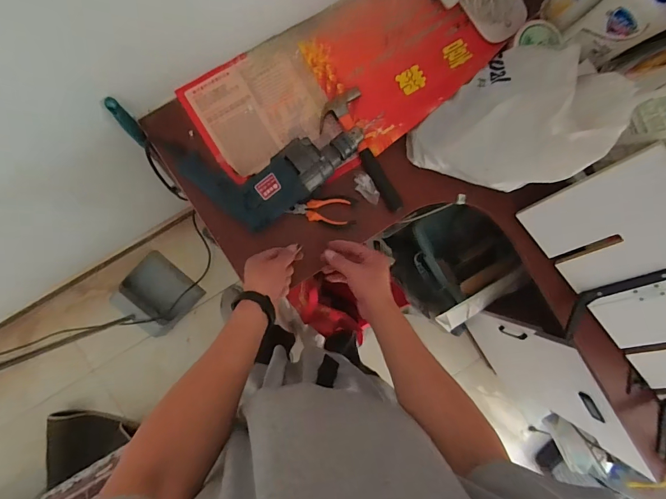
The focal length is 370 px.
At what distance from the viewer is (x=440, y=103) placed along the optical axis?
2.245ft

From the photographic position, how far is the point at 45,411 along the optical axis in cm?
152.0

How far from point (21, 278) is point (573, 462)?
5.942 ft

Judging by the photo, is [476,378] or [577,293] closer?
[577,293]

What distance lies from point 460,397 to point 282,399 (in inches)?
9.01

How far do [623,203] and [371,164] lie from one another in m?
0.45

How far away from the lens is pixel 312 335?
4.193ft

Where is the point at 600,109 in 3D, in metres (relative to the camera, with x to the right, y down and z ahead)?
(0.374, -0.196, 0.517)

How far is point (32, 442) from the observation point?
1.51m

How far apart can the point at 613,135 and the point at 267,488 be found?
0.57m

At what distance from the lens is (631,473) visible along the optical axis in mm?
927

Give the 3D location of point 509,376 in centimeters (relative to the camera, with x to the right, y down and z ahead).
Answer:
(61.6, 44.1, 128.1)

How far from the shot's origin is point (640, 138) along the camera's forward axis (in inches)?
22.27

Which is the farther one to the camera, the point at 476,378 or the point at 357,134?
the point at 476,378

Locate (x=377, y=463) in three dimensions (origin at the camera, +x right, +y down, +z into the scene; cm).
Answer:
(4.2, 20.1, 34.6)

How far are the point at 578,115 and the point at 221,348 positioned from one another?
1.965 ft

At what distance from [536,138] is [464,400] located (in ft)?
1.27

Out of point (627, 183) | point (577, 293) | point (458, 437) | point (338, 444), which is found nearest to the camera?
point (338, 444)

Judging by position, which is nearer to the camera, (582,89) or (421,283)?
(582,89)

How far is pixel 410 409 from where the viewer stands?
494mm

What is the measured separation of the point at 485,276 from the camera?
1140mm

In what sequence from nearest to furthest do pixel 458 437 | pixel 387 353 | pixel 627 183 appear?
pixel 458 437
pixel 387 353
pixel 627 183

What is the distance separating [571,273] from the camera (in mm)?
714
